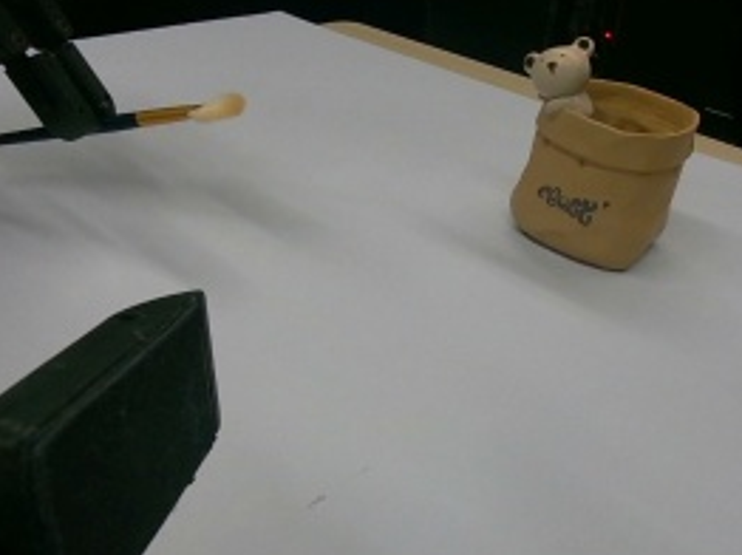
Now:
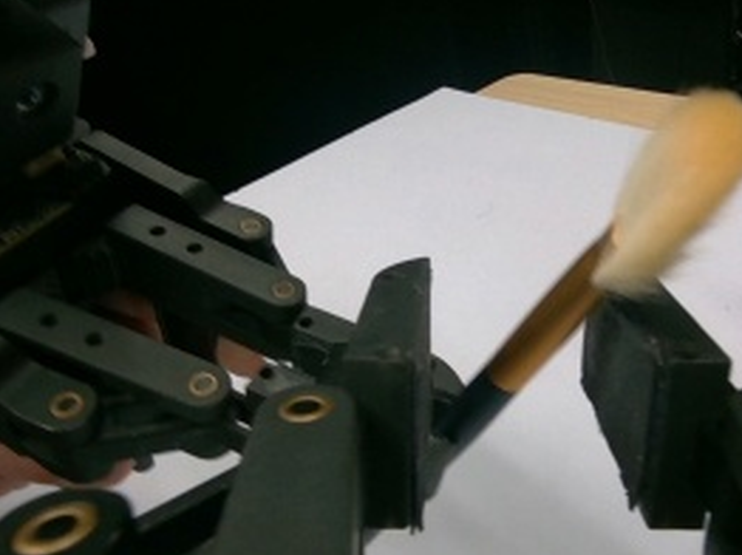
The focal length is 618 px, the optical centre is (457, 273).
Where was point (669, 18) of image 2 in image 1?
[492, 37]
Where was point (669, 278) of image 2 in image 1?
[441, 154]
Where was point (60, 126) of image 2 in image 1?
out of view
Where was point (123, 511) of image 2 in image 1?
on the gripper
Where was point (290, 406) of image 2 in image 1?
on the gripper
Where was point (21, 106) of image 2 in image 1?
out of view
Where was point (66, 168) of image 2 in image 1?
out of view
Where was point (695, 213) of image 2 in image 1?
moved
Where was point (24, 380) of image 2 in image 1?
out of view
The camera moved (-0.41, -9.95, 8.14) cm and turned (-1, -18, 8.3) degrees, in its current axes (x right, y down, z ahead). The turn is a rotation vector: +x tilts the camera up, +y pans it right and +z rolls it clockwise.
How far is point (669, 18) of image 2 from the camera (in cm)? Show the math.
Match in image 1: (492, 37)
Lens distortion: small
With the camera's turn undone = (492, 37) rotated by (1, 18, -8.3) degrees = (658, -8)
Disparity in y = -8 - 18 = -26 px
Pixels from centre = -8 - 273 = -281 px
Depth = (focal length · move down - pixels from centre · move ahead) / disparity = (618 · (-9.95) - (-281) · 8.14) / (-26) = (-6149.1 - (-2287.34)) / (-26) = -3861.76 / (-26) = 148.5 cm
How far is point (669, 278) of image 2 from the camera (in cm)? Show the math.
Match in image 1: (441, 154)
Lens distortion: small
With the camera's turn undone = (441, 154) rotated by (1, 18, -8.3) degrees = (621, 127)
Disparity in y = 127 - 278 = -151 px
Pixels from centre = 127 - 273 = -146 px
Depth = (focal length · move down - pixels from centre · move ahead) / disparity = (618 · (-9.95) - (-146) · 8.14) / (-151) = (-6149.1 - (-1188.44)) / (-151) = -4960.66 / (-151) = 32.9 cm
